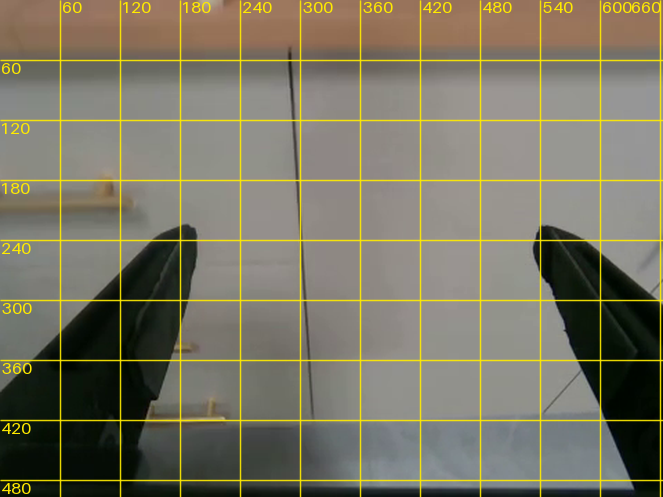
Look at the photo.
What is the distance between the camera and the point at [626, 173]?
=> 374 mm
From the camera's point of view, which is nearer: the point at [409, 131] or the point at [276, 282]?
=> the point at [409, 131]
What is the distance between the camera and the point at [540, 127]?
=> 332 mm
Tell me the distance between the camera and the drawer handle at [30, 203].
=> 352 mm
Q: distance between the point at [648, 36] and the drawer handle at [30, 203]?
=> 452 mm
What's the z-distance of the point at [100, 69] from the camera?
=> 283 mm
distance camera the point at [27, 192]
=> 364 mm
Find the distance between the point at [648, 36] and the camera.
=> 282 mm
